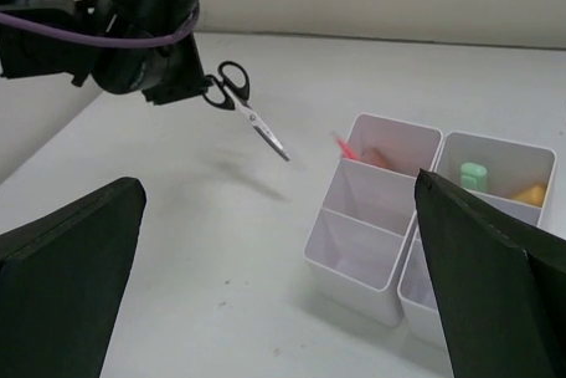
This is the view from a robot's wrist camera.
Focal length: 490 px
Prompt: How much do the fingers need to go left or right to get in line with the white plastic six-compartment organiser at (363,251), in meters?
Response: 0.075 m right

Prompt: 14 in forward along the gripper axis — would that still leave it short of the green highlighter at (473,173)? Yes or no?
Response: No

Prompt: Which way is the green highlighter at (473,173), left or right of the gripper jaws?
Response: Right

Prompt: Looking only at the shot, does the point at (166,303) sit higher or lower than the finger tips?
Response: Lower

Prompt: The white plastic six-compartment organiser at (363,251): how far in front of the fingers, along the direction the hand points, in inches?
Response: 5.5 in

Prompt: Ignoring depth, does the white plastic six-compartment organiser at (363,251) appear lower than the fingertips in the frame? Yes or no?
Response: Yes

